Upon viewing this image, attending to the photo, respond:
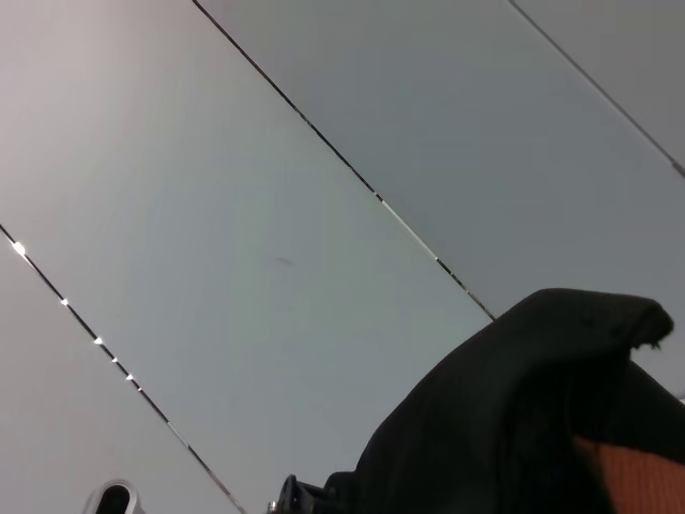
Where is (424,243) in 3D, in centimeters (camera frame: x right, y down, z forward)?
(10.9, -2.1, 93.7)

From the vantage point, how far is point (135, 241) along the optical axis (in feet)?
2.816

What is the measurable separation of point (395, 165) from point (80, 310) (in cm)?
44.3

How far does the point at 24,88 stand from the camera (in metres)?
0.896

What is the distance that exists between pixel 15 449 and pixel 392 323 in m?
0.483

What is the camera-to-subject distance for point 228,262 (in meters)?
0.874

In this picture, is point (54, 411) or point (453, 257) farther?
point (453, 257)

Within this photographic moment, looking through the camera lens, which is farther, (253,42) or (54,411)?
(253,42)

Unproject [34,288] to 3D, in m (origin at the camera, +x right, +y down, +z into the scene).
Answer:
(-0.392, 0.038, 0.815)

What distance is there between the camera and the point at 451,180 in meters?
0.795

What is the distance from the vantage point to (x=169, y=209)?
881mm

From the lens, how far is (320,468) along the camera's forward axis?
0.817m

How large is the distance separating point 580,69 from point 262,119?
509 millimetres

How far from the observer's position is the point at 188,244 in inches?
34.31

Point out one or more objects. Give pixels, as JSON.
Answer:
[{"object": "bag", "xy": [514, 419]}]

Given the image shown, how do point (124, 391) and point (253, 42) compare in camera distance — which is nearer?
point (124, 391)

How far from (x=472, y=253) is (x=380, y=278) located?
13.5 centimetres

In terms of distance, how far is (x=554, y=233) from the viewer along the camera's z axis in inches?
28.32
